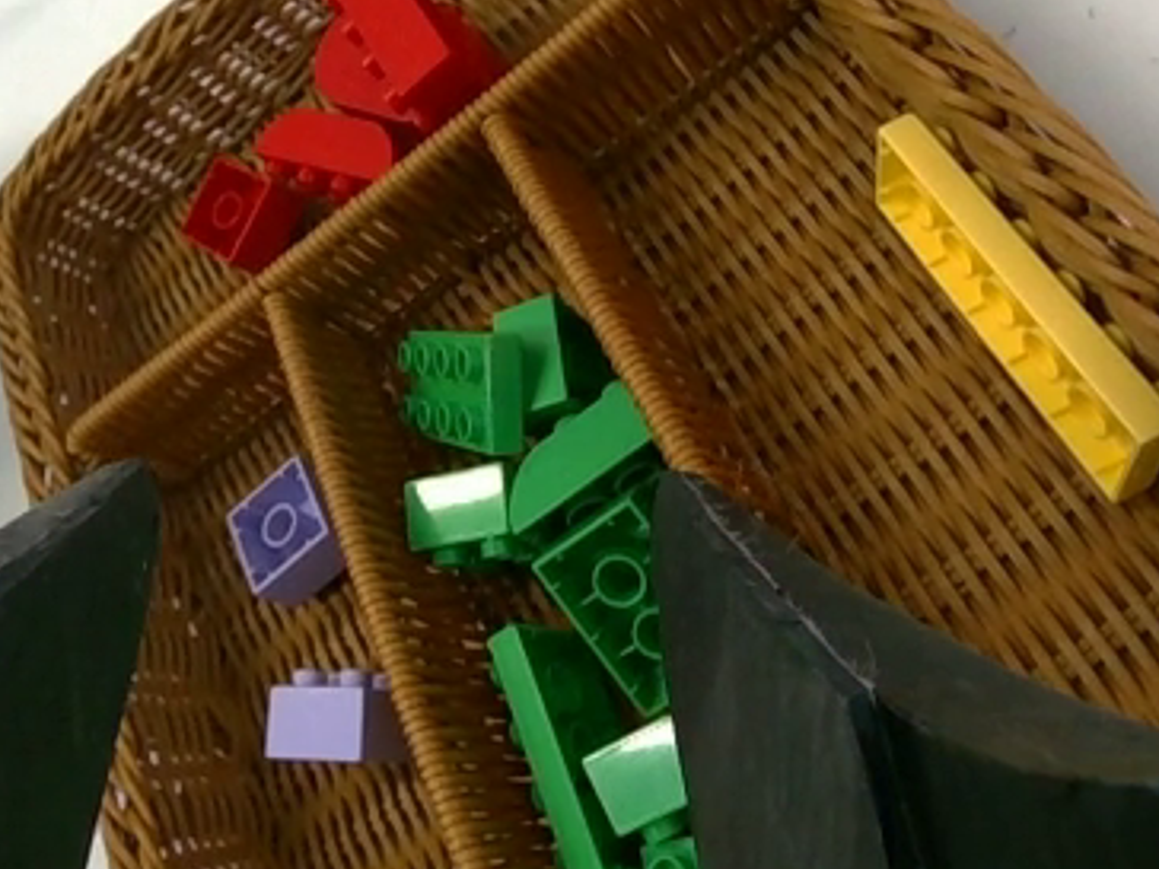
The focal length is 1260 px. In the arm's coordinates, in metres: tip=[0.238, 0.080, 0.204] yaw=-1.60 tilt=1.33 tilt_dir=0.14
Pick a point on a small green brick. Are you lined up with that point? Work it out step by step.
Small green brick: pixel (463, 399)
Where the gripper would land, going straight down: (871, 680)
Gap right in the picture ≈ -0.088 m
Gap up in the picture ≈ 0.076 m
Picture right, in the arm's axes = (cos(yaw), sin(yaw)) = (cos(-1.60), sin(-1.60)) = (-0.029, -1.000)
Picture up, in the arm's axes = (-sin(yaw), cos(yaw)) = (1.000, -0.029)
Move = gap right × picture right + gap up × picture up = -0.088 × (-0.029, -1.000) + 0.076 × (1.000, -0.029) = (0.079, 0.086) m
New position = tip + move = (0.238, 0.080) + (0.079, 0.086) = (0.317, 0.166) m
Distance to move = √(0.079² + 0.086²) = 0.117 m
Lined up (within 0.02 m)? 0.117 ≥ 0.02, so no
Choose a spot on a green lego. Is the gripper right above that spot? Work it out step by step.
Green lego: pixel (561, 708)
Where the gripper would land, going straight down: (871, 680)
Gap right in the picture ≈ -0.067 m
Gap up in the picture ≈ -0.004 m
Picture right, in the arm's axes = (cos(yaw), sin(yaw)) = (cos(-1.60), sin(-1.60)) = (-0.029, -1.000)
Picture up, in the arm's axes = (-sin(yaw), cos(yaw)) = (1.000, -0.029)
Move = gap right × picture right + gap up × picture up = -0.067 × (-0.029, -1.000) + (-0.004) × (1.000, -0.029) = (-0.002, 0.067) m
New position = tip + move = (0.238, 0.080) + (-0.002, 0.067) = (0.236, 0.147) m
Distance to move = √((-0.002)² + 0.067²) = 0.067 m
Lined up (within 0.02 m)? 0.067 ≥ 0.02, so no
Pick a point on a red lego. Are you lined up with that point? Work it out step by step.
Red lego: pixel (243, 214)
Where the gripper would land, going straight down: (871, 680)
Gap right in the picture ≈ -0.181 m
Gap up in the picture ≈ 0.165 m
Picture right, in the arm's axes = (cos(yaw), sin(yaw)) = (cos(-1.60), sin(-1.60)) = (-0.029, -1.000)
Picture up, in the arm's axes = (-sin(yaw), cos(yaw)) = (1.000, -0.029)
Move = gap right × picture right + gap up × picture up = -0.181 × (-0.029, -1.000) + 0.165 × (1.000, -0.029) = (0.170, 0.176) m
New position = tip + move = (0.238, 0.080) + (0.170, 0.176) = (0.408, 0.256) m
Distance to move = √(0.170² + 0.176²) = 0.245 m
Lined up (within 0.02 m)? 0.245 ≥ 0.02, so no
